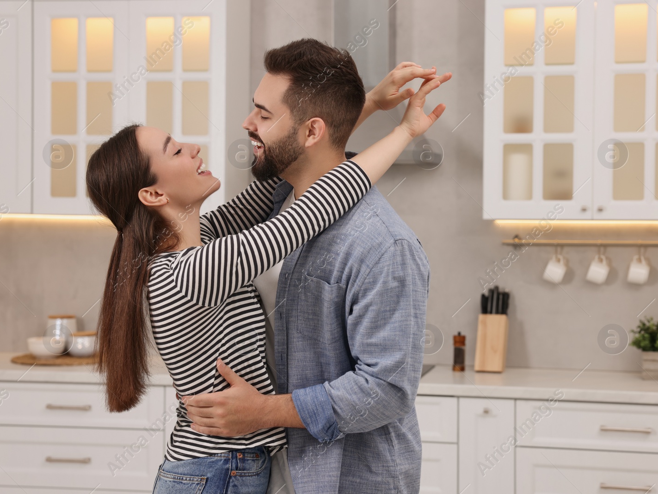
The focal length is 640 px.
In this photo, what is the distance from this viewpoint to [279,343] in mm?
1199

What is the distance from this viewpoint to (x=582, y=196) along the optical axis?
8.05 ft

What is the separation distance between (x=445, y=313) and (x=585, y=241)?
676 millimetres

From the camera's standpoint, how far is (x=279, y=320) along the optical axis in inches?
47.4

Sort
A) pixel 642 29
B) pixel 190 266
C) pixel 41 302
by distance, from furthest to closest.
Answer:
1. pixel 41 302
2. pixel 642 29
3. pixel 190 266

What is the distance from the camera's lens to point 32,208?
2.73m

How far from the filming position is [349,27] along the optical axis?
2696mm

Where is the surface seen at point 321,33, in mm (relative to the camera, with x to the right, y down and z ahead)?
(-34, -990, 2975)

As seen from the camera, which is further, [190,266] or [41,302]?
[41,302]

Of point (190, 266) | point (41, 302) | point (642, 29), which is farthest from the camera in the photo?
point (41, 302)

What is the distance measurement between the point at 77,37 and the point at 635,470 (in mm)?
2733

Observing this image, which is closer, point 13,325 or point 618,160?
point 618,160

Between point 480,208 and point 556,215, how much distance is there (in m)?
0.44

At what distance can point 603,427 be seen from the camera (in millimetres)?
2240

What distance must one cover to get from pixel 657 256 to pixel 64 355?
2.61 m

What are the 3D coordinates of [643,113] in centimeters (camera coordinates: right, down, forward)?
(119, -51, 242)

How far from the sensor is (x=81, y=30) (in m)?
2.69

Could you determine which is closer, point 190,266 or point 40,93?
point 190,266

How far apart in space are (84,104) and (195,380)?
1.92 meters

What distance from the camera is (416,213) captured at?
9.56 ft

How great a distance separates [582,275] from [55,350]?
230 cm

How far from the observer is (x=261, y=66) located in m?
3.02

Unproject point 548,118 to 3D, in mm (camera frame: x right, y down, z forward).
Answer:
(854, -500, 2487)
